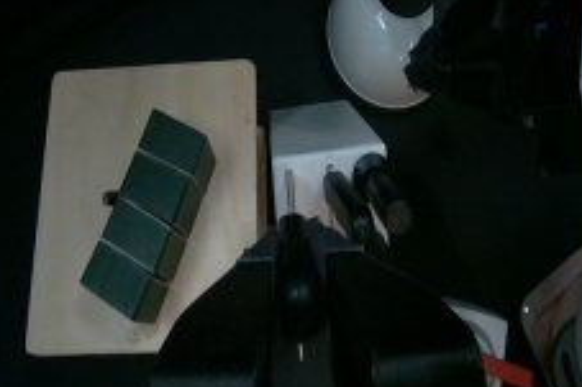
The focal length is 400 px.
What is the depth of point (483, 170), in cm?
36.9
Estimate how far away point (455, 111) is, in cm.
38.1
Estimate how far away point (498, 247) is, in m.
0.355
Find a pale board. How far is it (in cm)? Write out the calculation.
Position in the image: (80, 131)
Edge pixels: (39, 207), (255, 207)
Span in the image = 255 − 39 = 216 px
Real span ≈ 14.4 cm
Depth = focal length × real span / span in the image = 400 × 14.4 / 216 = 26.7 cm
